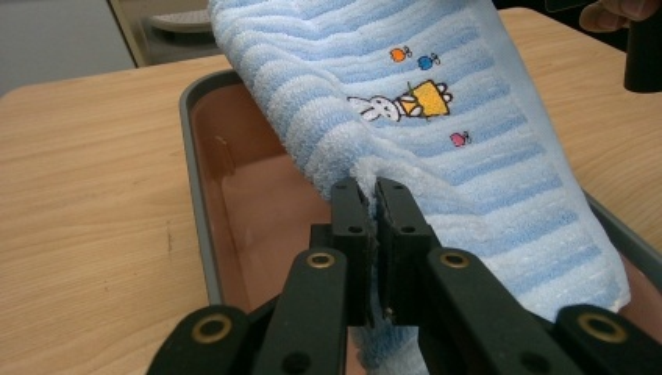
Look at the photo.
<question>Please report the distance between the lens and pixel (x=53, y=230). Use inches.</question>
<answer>10 inches</answer>
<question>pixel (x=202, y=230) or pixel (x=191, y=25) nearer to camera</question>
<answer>pixel (x=202, y=230)</answer>
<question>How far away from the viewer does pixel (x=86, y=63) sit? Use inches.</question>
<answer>46 inches</answer>
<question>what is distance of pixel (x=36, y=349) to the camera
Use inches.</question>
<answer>8 inches</answer>
